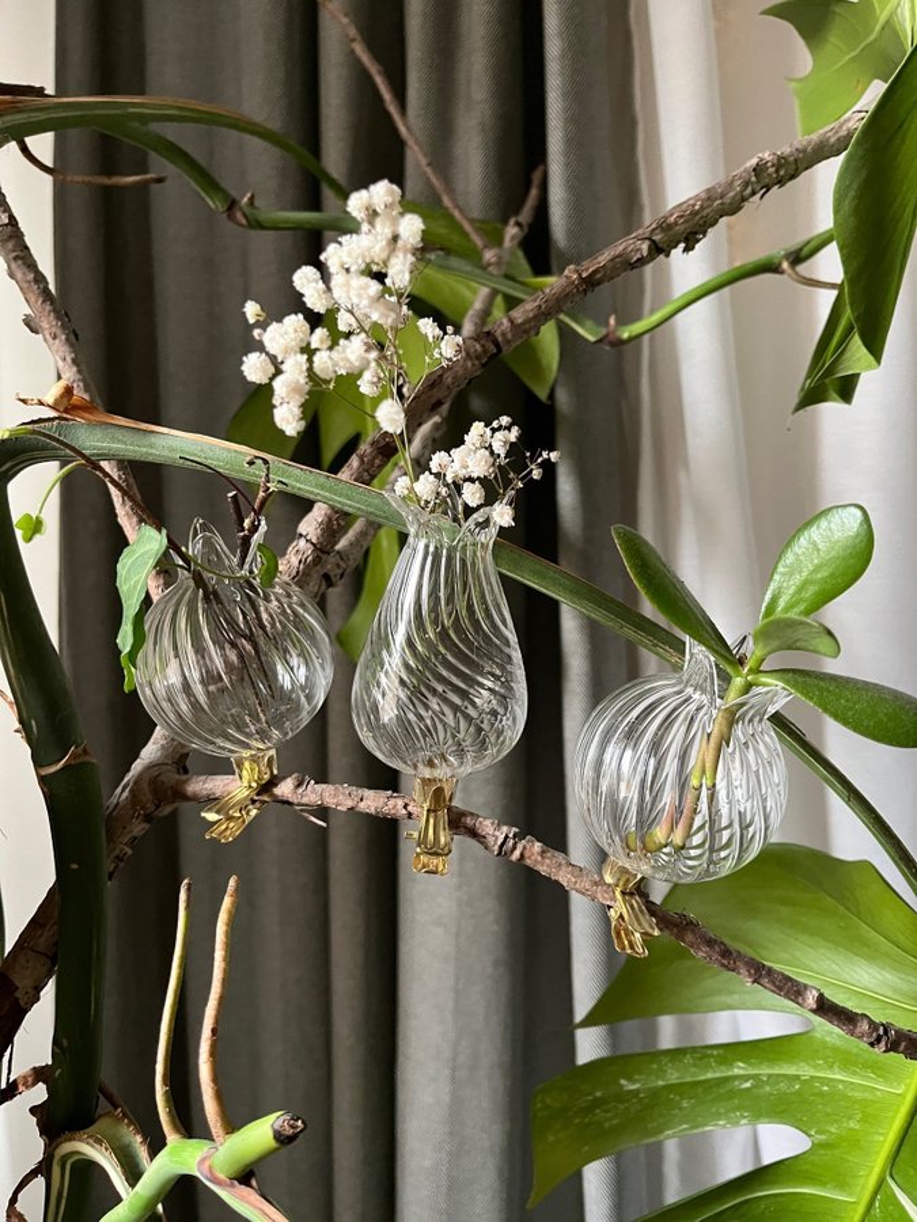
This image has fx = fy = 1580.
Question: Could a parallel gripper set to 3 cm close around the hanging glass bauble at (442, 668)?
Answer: No

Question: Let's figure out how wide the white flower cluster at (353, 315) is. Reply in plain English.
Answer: To grasp the white flower cluster at (353, 315), the gripper must open about 5.6 cm.

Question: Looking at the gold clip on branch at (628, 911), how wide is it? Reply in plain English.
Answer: A grasp on the gold clip on branch at (628, 911) requires a jaw opening of about 1.2 cm.

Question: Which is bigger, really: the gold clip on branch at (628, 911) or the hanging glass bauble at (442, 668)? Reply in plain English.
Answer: Comparing the gold clip on branch at (628, 911) with the hanging glass bauble at (442, 668) by longest dimension, the larger is the hanging glass bauble.

